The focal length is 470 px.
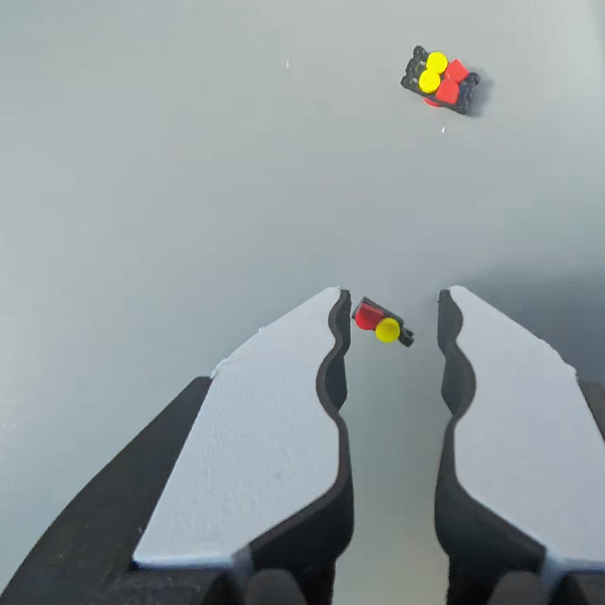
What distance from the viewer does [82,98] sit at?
19.8 cm

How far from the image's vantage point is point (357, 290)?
0.609 ft

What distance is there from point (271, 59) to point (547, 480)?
0.607ft

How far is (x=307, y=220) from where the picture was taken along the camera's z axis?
0.19 metres

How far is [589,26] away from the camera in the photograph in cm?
19.3

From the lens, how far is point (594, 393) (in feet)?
0.26

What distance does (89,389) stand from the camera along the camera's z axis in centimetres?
18.6

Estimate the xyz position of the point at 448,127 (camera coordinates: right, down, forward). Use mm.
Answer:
(62, -71, 191)

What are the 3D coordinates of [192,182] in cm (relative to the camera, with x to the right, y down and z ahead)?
(-3.8, -4.4, 19.3)

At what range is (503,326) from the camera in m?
0.10

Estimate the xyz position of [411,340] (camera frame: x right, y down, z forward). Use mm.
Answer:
(45, 16, 181)

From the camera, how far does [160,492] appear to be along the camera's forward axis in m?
0.07

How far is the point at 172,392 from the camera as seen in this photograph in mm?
185

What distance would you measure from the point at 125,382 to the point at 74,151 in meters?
0.09
